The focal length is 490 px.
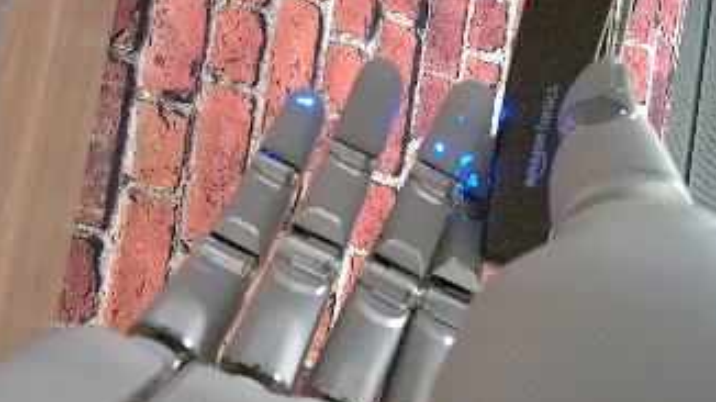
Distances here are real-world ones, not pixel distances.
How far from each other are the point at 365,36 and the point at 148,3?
0.263 meters

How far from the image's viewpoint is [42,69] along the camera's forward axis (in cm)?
40.4

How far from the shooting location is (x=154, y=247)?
0.574 m

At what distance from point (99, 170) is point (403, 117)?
37.7cm

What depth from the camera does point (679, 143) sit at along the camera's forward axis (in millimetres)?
1538

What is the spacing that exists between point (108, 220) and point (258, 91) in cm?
22.5

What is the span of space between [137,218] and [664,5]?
863 millimetres

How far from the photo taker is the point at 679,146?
1.536 m

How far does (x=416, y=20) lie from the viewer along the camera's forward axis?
710 mm

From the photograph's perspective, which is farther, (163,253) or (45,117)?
(163,253)

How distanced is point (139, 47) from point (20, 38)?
0.250m

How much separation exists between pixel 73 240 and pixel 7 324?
0.549ft

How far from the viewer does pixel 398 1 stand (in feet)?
2.317

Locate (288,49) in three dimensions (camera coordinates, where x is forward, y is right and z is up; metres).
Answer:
(0.653, -0.085, 0.171)

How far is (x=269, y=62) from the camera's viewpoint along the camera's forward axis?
2.111 ft

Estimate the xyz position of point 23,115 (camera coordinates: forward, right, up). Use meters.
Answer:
(0.378, -0.244, 0.055)

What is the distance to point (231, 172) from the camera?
610 millimetres

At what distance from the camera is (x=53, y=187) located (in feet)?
1.540

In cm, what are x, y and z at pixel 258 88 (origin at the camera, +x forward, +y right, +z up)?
(63.5, -12.2, 12.3)
